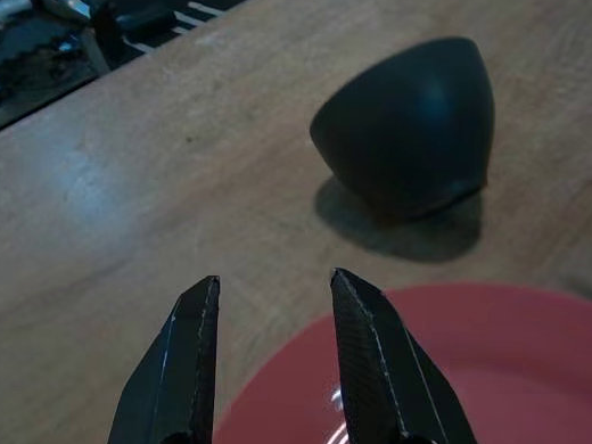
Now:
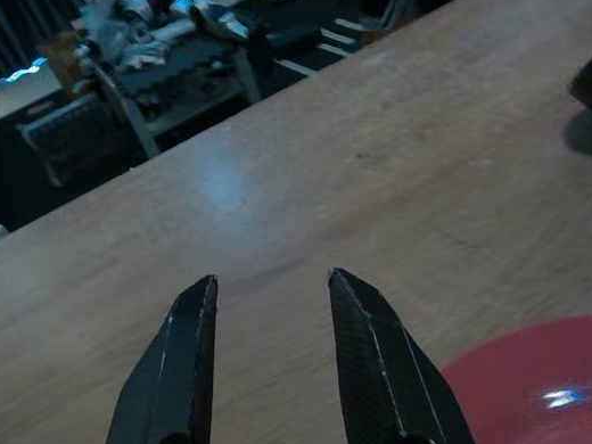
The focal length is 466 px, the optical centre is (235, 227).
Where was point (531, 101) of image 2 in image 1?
[348, 80]
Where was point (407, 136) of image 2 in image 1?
[236, 117]
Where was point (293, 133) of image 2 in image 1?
[121, 118]
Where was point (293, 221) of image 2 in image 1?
[117, 215]
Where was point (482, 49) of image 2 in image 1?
[305, 29]
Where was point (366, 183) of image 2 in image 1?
[194, 169]
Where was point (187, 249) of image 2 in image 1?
out of view
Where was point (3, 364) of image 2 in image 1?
out of view
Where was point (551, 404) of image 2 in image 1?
hidden
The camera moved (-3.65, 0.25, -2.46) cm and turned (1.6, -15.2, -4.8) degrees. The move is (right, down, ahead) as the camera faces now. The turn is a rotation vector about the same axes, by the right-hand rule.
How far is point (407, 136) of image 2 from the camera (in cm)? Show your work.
In image 1: (236, 117)
Lens distortion: small
Without the rotation = (236, 117) rotated by (-1.6, 15.2, 4.8) degrees = (371, 132)
Shift in x = 371 - 407 = -36 px
Pixels from centre = 371 - 235 = 136 px
Depth = (focal length * move right - pixels from centre * move ahead) / shift = (466 * (-3.65) - 136 * (-2.46)) / (-36) = (-1700.9 - (-334.56)) / (-36) = -1366.34 / (-36) = 38.0 cm
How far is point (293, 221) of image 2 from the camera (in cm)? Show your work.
In image 1: (117, 215)
Lens distortion: small
Without the rotation = (117, 215) rotated by (-1.6, 15.2, 4.8) degrees = (244, 224)
Shift in x = 244 - 293 = -49 px
Pixels from centre = 244 - 235 = 9 px
Depth = (focal length * move right - pixels from centre * move ahead) / shift = (466 * (-3.65) - 9 * (-2.46)) / (-49) = (-1700.9 - (-22.14)) / (-49) = -1678.76 / (-49) = 34.3 cm
